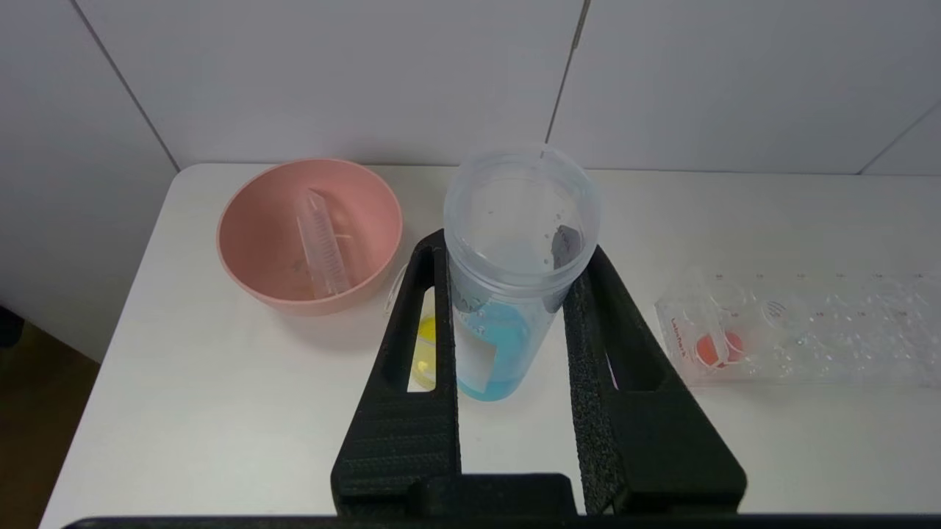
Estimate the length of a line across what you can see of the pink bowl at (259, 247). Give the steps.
Actual span ≈ 14.8 cm
Opposite edges: (217, 237), (401, 237)
Apparent span = 401 - 217 = 184 px
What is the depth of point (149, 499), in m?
0.352
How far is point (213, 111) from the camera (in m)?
0.454
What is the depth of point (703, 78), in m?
0.451
